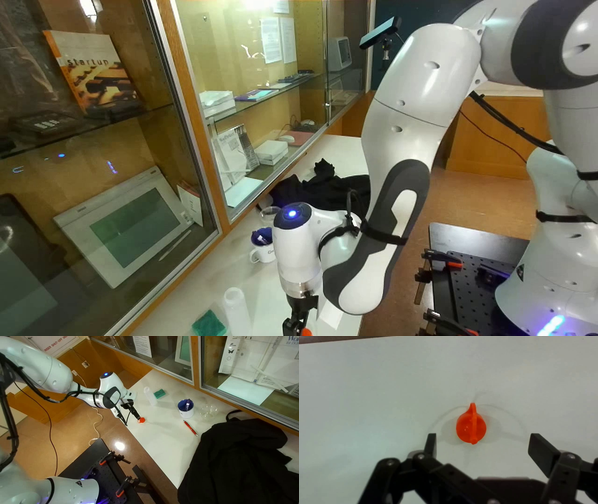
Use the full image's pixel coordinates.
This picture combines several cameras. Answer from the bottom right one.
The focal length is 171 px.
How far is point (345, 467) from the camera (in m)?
0.275
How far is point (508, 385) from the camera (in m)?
0.228
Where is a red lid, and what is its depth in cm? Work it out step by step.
Pixel: (470, 427)
Edges: (460, 415), (484, 435)
Span in the image = sqrt((484 - 460)**2 + (435 - 415)**2) = 31 px
True span ~ 4.2 cm
Depth = focal length * true span / span in the image = 171 * 4.2 / 31 = 23.2 cm
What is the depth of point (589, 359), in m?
0.216
